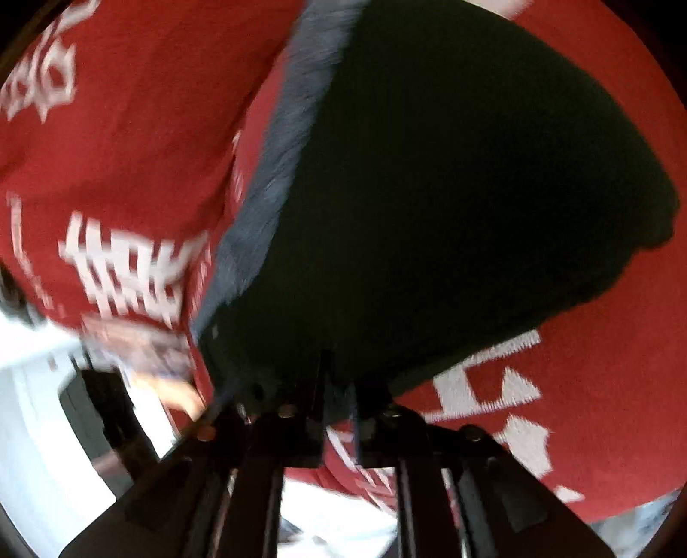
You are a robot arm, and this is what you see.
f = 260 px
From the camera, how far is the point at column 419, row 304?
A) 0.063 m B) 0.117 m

B)

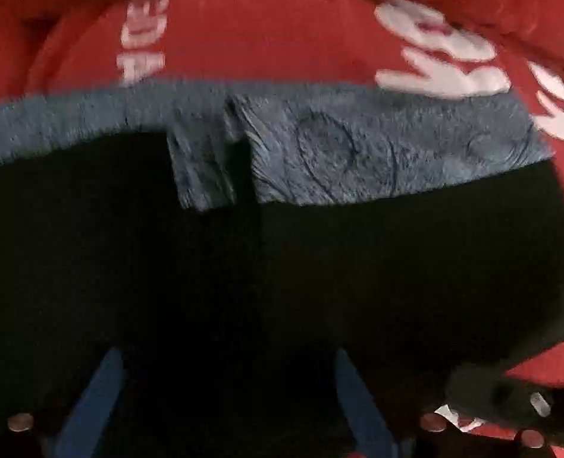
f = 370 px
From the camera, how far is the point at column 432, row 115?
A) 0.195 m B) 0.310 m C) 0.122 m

A)

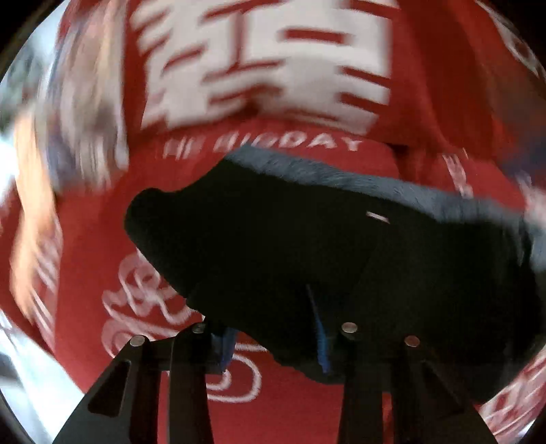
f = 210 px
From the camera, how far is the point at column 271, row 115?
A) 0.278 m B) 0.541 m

A)

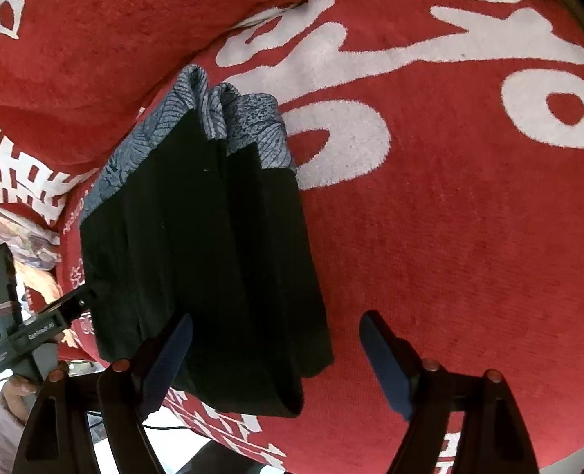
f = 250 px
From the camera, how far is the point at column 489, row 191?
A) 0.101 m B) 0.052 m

A)

